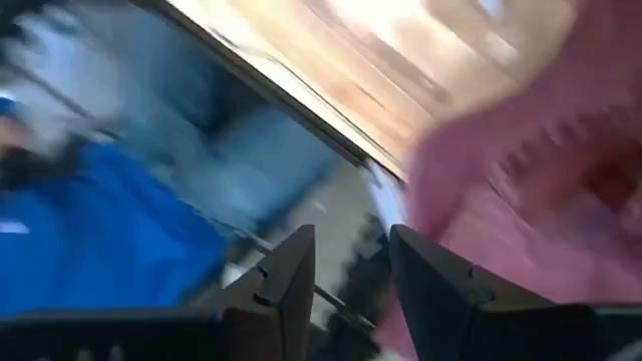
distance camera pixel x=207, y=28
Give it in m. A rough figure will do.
Roughly 0.31 meters

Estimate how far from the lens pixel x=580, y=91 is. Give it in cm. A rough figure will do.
Roughly 23 centimeters

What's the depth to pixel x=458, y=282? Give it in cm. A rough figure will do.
Roughly 7 centimeters

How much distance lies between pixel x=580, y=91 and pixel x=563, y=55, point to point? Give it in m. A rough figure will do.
Roughly 0.03 meters

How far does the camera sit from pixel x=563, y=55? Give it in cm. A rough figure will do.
Roughly 22 centimeters

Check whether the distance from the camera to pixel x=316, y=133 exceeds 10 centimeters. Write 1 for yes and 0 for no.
1

